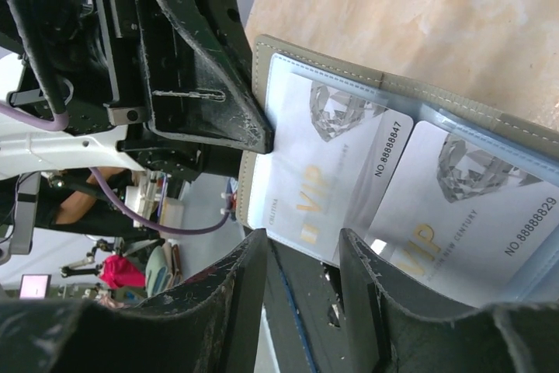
### left or right to line up w/ the card holder seen at (480, 116)?
right

### The card holder seen at (480, 116) — how far ahead of the fingertips along the approach axis in mm?
approx. 14 millimeters

